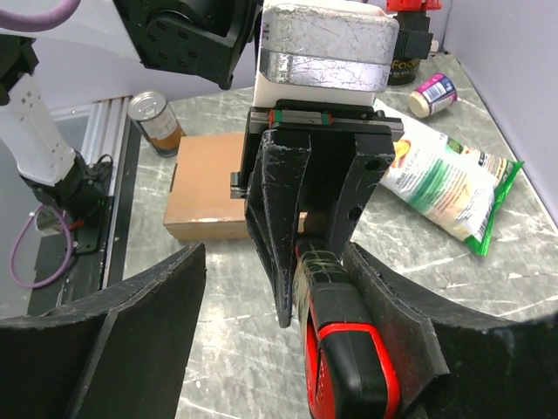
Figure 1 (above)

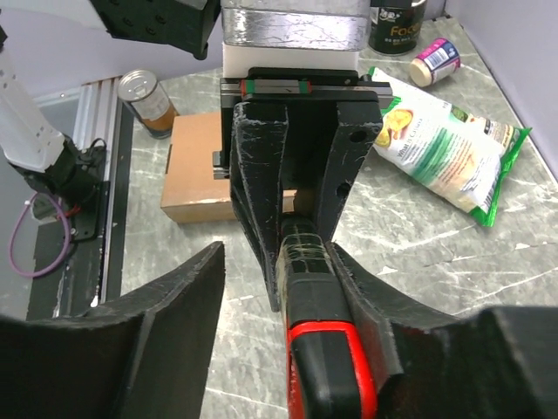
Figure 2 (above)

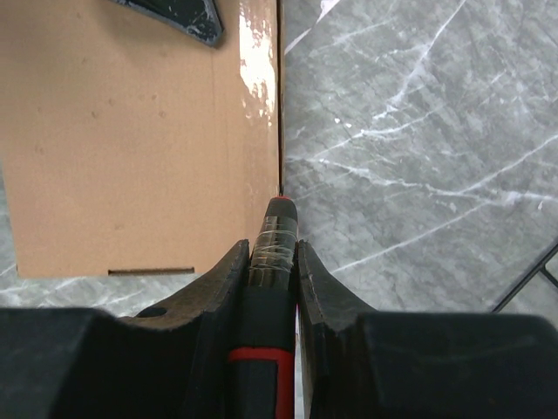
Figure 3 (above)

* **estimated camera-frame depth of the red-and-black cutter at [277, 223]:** 6.1 in
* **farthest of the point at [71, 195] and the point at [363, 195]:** the point at [363, 195]
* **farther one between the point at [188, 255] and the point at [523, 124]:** the point at [523, 124]
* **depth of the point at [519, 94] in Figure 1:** 23.2 in
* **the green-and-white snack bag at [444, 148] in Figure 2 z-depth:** 19.0 in
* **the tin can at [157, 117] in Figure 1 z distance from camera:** 24.2 in
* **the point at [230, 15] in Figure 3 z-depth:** 8.3 in
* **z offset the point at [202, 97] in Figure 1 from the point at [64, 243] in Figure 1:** 6.3 in
